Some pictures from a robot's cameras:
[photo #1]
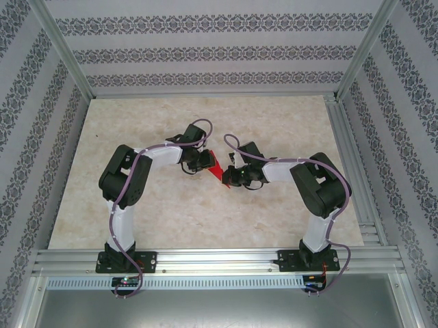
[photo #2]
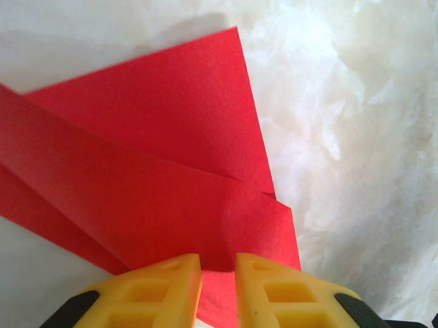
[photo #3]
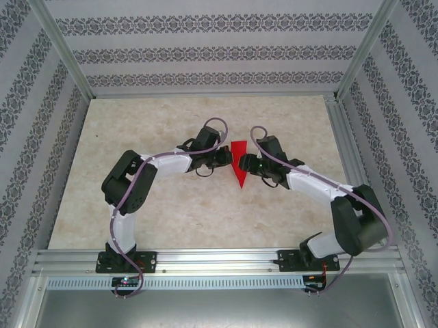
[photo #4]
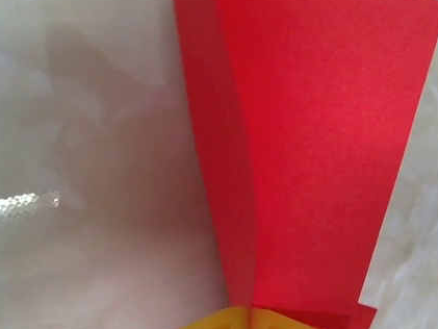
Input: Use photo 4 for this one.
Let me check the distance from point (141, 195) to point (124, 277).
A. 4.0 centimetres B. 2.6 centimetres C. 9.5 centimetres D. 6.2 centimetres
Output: B
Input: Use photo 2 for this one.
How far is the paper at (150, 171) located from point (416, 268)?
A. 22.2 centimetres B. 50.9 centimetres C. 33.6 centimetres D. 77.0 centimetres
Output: A
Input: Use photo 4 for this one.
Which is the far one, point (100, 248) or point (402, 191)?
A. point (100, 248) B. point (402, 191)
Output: B
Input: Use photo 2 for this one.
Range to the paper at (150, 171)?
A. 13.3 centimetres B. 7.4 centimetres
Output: B
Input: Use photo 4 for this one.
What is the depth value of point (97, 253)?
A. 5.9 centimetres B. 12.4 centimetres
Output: B
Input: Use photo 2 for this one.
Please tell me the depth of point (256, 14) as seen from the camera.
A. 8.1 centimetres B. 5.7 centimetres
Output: A
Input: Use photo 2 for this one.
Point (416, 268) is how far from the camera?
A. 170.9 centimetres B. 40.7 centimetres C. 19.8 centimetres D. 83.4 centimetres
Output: C
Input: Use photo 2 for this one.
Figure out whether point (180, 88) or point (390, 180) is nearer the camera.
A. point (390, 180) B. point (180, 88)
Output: B
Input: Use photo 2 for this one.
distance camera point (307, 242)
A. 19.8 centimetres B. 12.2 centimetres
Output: B
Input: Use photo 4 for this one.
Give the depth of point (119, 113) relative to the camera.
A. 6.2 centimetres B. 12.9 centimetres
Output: B
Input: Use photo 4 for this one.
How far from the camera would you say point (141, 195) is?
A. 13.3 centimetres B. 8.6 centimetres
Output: A
